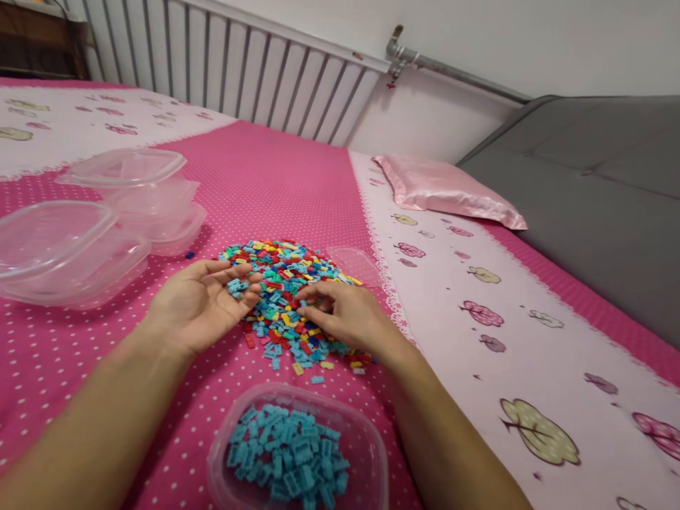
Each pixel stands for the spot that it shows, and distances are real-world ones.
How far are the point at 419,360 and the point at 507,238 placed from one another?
89.8 cm

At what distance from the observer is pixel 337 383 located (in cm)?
24.5

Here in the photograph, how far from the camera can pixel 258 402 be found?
0.196 metres

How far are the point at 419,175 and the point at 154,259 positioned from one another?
3.343ft

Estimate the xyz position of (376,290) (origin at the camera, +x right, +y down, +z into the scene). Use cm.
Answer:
(6.0, 8.3, 40.7)

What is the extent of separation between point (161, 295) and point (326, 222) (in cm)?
44.7

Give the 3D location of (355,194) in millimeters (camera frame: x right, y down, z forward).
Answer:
(48, -280, 814)

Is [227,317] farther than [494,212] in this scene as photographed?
No

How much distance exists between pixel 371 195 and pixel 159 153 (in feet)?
2.350

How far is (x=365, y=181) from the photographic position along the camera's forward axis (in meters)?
1.007

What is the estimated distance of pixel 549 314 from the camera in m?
0.565

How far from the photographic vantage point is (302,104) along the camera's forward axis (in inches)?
50.98

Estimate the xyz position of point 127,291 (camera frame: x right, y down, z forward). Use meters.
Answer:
(-0.250, 0.058, 0.221)

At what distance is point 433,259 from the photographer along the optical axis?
23.76 inches

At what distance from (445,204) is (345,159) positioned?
24.30 inches

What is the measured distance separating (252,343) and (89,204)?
262 mm

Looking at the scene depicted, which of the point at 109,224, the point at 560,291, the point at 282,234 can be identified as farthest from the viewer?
the point at 560,291

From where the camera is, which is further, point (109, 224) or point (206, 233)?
point (206, 233)

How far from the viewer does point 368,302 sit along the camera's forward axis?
233 millimetres

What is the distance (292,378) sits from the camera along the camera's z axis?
8.95 inches

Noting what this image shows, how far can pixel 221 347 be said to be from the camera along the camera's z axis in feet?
0.730

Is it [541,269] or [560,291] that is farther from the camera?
[541,269]

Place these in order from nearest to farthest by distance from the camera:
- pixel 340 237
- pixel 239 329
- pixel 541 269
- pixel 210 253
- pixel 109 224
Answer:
pixel 109 224
pixel 239 329
pixel 210 253
pixel 340 237
pixel 541 269
